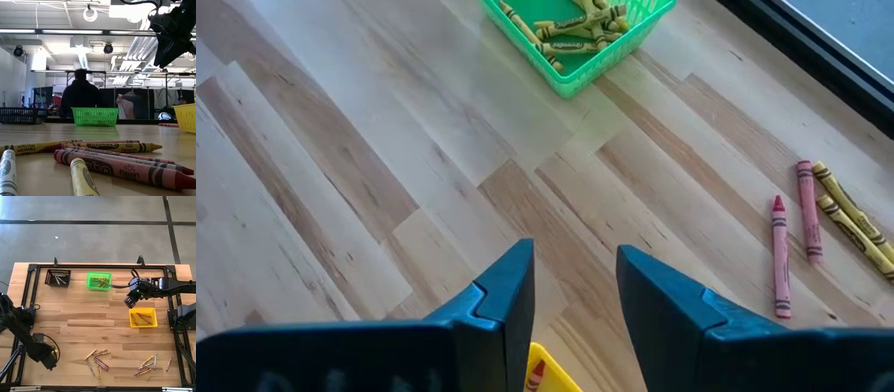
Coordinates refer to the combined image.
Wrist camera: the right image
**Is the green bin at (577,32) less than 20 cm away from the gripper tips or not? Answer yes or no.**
No

